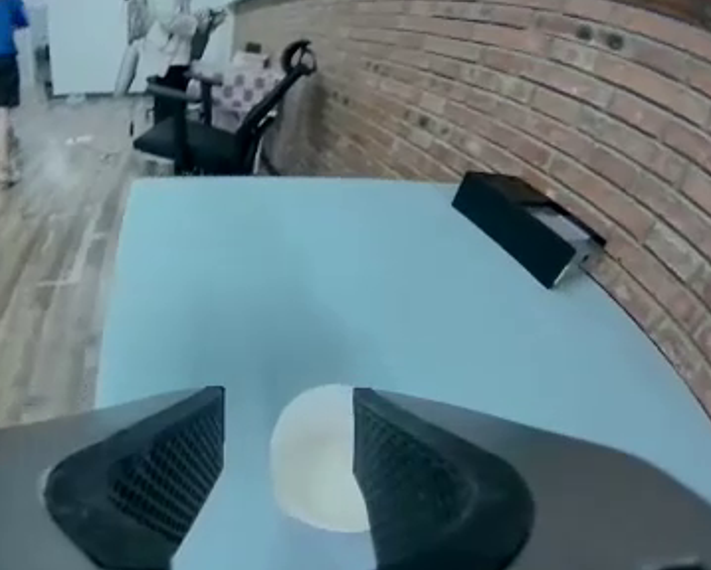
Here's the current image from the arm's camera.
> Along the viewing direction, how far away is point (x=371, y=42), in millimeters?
985 mm
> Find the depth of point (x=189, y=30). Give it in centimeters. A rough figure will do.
134 cm
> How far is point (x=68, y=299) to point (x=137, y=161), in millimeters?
1450 mm
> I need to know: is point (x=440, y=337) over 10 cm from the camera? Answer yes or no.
yes
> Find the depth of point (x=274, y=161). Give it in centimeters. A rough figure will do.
207 cm
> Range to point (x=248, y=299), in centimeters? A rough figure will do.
29 cm
